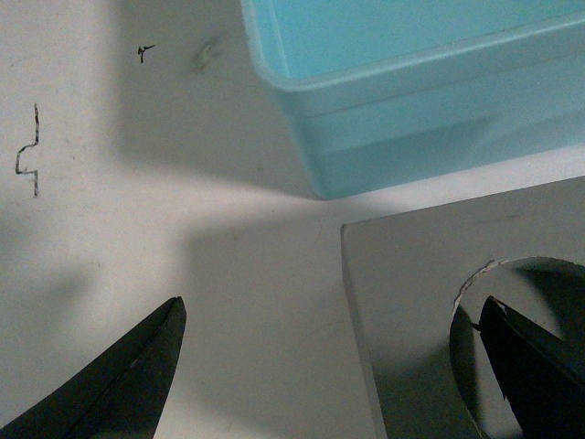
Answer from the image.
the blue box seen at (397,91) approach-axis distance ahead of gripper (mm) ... 34
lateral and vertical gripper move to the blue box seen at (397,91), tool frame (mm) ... right by 22; up by 50
